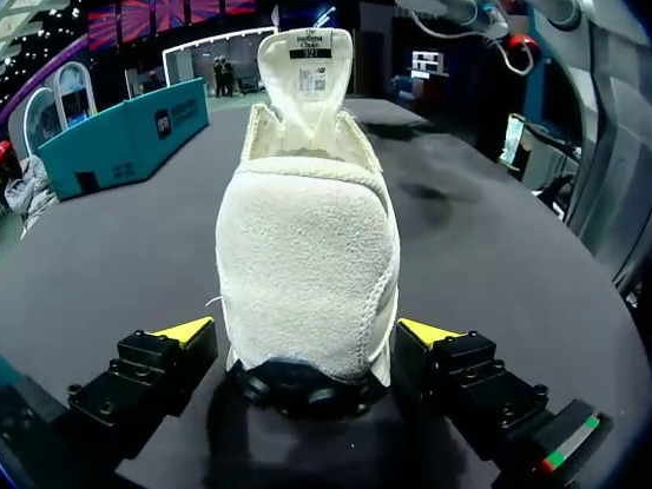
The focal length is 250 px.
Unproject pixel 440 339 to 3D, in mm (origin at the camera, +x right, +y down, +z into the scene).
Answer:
(42, 35, 80)

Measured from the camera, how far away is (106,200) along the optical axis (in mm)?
290

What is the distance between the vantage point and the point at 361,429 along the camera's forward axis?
104 mm

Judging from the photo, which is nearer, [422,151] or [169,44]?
[422,151]

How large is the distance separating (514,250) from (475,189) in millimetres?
123

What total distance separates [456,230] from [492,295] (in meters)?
0.082

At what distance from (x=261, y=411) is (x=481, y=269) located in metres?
0.198

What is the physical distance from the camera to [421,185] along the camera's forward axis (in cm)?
29.3

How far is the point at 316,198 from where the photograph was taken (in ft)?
0.221

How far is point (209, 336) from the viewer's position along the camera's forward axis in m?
0.097

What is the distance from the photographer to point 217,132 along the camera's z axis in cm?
50.8

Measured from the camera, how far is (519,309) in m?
0.151

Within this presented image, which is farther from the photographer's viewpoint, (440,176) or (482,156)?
(482,156)

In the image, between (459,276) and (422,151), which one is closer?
(459,276)

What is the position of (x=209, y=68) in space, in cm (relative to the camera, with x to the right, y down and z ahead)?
(-285.9, -431.5, 452.8)

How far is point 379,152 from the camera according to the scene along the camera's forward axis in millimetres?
377

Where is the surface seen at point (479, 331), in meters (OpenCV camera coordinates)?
(0.107, 0.062, 0.142)

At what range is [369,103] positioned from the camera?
0.743 m

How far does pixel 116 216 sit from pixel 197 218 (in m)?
0.152

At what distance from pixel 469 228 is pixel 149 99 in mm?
517

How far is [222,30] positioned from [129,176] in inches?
259.05

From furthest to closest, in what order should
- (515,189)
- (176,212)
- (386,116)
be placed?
(386,116), (515,189), (176,212)

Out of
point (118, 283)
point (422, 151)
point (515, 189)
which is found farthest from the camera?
point (422, 151)
